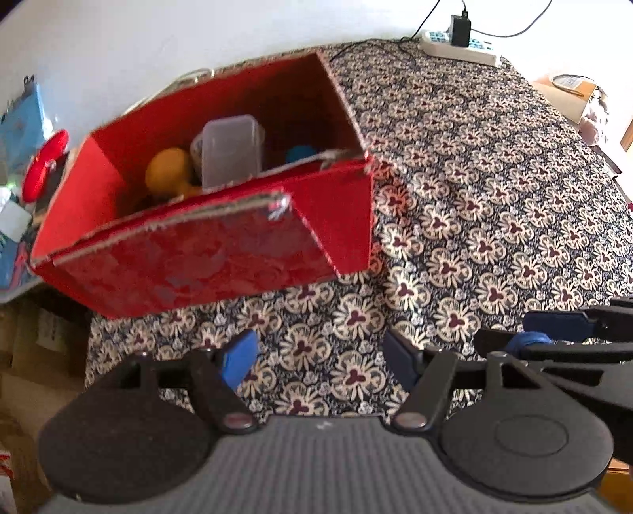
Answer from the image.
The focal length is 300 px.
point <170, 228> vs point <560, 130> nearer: Point <170, 228>
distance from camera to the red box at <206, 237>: 177 millimeters
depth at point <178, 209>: 159 millimeters
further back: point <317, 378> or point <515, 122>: Point <515, 122>
